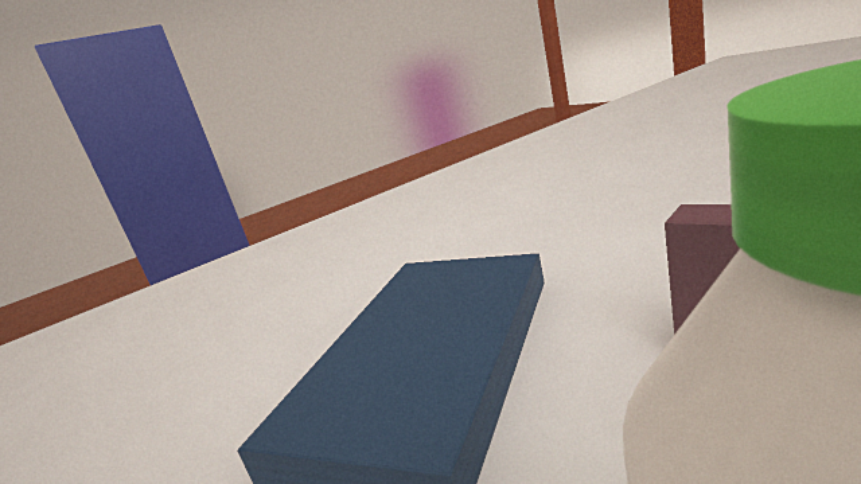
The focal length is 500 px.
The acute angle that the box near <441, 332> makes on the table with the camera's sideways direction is 69°.
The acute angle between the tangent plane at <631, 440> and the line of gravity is 31°.
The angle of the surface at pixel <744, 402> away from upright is 31°.
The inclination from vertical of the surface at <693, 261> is 0°.
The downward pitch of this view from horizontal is 20°.
